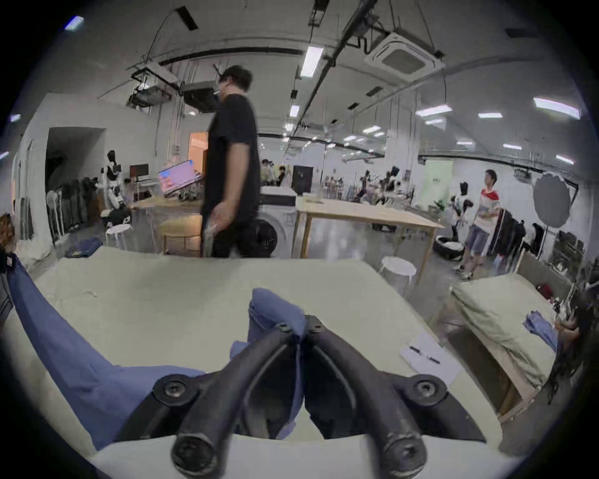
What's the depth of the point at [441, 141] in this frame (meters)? About 5.776 m.
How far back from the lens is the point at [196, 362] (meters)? About 0.335 m.
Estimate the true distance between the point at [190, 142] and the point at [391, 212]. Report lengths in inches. About 262.3 in.
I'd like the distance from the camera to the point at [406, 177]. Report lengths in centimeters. About 541.6 cm.
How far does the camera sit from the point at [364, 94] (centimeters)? About 582.3 cm.
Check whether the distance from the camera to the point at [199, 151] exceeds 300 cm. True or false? True.
